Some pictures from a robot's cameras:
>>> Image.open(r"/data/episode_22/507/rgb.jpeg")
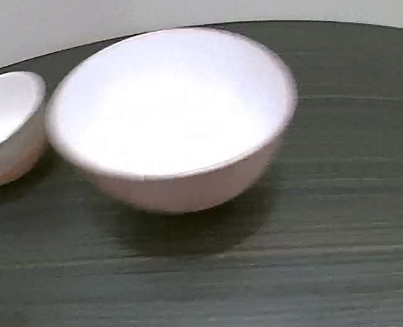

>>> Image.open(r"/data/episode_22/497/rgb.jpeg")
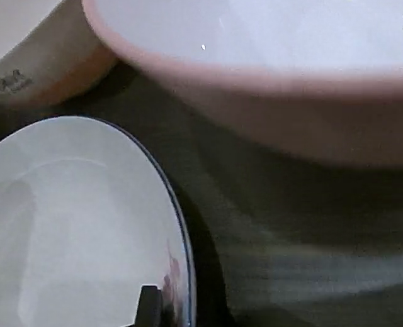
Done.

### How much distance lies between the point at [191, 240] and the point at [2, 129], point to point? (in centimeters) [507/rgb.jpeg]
21.5

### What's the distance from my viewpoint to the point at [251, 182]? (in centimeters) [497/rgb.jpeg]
15.0

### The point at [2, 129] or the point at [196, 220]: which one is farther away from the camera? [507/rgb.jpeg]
point at [2, 129]

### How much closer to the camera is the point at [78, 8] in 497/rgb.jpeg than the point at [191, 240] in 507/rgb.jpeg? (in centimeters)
8.7

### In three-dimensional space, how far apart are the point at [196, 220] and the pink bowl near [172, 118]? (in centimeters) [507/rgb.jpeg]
8.3

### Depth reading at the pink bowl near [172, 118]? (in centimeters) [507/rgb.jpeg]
30.1

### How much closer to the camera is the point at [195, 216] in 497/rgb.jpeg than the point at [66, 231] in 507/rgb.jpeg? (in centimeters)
12.1

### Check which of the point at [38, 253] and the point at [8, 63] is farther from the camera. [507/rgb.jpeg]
point at [8, 63]

